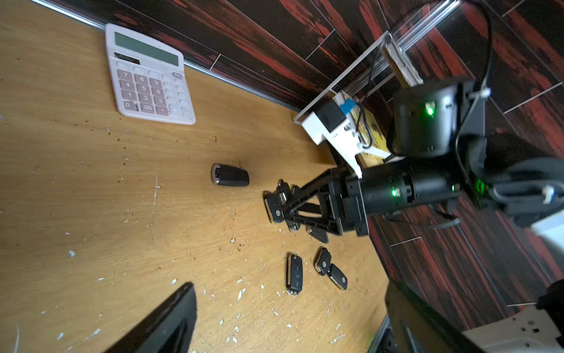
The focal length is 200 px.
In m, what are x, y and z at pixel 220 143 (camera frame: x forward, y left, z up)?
(0.427, 0.147, 0.072)

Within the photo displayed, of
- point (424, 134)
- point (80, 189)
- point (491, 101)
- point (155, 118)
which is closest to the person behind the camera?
point (424, 134)

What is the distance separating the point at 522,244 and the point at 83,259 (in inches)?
35.34

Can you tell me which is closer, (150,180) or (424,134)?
(424,134)

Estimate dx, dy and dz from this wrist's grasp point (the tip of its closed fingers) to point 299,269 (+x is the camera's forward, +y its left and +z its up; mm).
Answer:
(311, -21, -124)

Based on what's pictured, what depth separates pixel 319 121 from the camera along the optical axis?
0.713ft

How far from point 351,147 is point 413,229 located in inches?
24.46

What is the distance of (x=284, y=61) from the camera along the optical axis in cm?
59.8

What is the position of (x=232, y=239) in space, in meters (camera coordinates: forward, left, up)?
(0.349, 0.099, -0.100)

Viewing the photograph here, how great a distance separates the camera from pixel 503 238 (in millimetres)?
543

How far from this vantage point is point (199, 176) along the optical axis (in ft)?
1.172

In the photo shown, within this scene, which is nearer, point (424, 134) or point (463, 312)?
point (424, 134)

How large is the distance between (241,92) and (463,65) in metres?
0.678

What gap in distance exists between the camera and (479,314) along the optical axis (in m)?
0.568

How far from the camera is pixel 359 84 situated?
31.01 inches

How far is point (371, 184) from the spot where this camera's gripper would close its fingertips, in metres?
0.155

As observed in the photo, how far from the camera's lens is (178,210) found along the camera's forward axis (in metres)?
0.306

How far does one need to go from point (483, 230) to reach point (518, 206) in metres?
0.546

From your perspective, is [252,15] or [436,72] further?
[436,72]

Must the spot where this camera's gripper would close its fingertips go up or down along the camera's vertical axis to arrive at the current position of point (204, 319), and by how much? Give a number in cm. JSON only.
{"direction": "down", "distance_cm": 12.9}

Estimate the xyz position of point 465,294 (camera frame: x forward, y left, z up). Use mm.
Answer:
(590, -526, -323)

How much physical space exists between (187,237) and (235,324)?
5.51 inches

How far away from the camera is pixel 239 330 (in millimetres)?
294

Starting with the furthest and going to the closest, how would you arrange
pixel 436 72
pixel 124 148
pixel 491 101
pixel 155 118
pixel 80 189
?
pixel 436 72, pixel 491 101, pixel 155 118, pixel 124 148, pixel 80 189

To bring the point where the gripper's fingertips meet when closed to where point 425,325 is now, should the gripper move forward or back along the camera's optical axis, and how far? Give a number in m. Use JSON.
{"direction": "back", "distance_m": 0.027}

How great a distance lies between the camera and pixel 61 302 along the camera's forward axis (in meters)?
0.193

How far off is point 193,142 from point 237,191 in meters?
0.121
